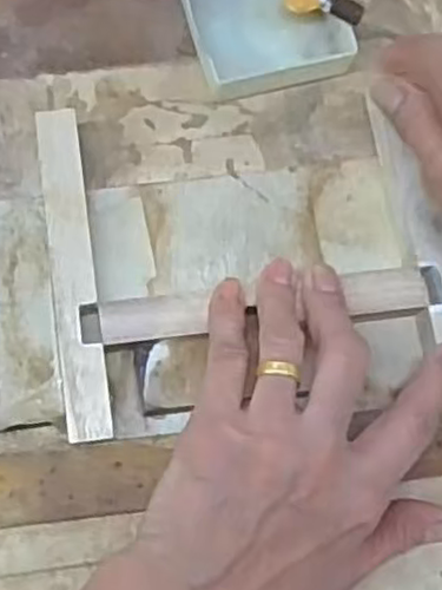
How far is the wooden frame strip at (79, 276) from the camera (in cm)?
34.6
